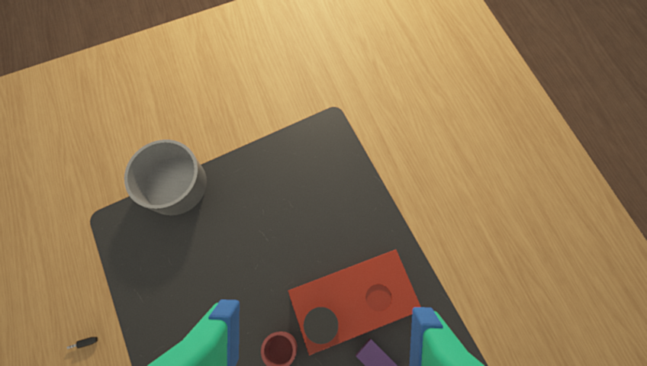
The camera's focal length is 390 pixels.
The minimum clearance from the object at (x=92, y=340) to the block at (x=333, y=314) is 25.7cm.
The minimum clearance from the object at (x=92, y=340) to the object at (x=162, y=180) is 17.6cm.
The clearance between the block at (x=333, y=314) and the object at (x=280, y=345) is 1.1cm.
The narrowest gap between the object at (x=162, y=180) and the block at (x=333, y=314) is 18.5cm.
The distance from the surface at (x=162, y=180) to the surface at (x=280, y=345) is 29.2cm.
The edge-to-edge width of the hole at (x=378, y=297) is 3.4cm.
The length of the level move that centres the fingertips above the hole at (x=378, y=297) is 6.8cm.
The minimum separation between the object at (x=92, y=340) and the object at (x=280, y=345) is 22.2cm.
